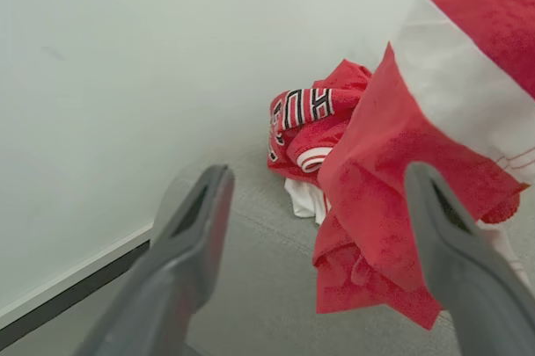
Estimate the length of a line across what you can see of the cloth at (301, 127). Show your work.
Physical span ≈ 12.4 cm
Edges: (279, 173), (328, 75)
Apparent span = sqrt((328 - 279)^2 + (173 - 75)^2) = 110 px
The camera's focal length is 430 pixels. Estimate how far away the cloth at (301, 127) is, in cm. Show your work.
Distance = focal length * physical span / apparent span = 430 * 12.4 / 110 = 48.5 cm
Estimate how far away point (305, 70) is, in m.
1.149
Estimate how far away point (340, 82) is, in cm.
46.8
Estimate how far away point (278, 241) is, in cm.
46.0
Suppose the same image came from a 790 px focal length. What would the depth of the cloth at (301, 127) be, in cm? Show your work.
Distance = focal length * physical span / apparent span = 790 * 12.4 / 110 = 89.1 cm
